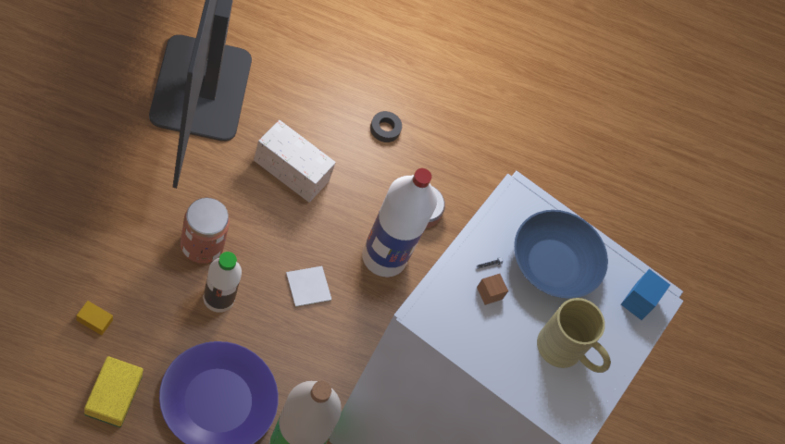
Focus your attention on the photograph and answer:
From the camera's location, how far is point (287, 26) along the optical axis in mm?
2597

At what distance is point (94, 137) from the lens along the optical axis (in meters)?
2.383

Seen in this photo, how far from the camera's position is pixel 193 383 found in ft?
7.209

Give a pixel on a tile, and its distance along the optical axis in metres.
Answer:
[308,286], 2.329 metres

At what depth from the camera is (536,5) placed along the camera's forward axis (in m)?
2.767

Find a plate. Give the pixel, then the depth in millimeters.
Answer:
(218, 395), 2197 millimeters

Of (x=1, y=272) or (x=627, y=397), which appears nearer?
(x=1, y=272)

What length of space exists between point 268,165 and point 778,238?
1.064 meters

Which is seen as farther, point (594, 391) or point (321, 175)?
point (321, 175)

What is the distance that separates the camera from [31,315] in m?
2.195

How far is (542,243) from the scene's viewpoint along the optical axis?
1840 millimetres

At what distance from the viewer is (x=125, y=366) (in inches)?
84.70

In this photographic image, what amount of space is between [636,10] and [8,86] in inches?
53.49

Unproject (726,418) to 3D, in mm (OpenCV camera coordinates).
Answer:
(632, 373, 2395)

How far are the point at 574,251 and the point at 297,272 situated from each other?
2.175 ft

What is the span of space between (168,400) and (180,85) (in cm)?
64.8

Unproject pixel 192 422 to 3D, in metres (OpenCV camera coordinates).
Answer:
(-0.343, 0.343, 2.164)

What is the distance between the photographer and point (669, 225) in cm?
257.3
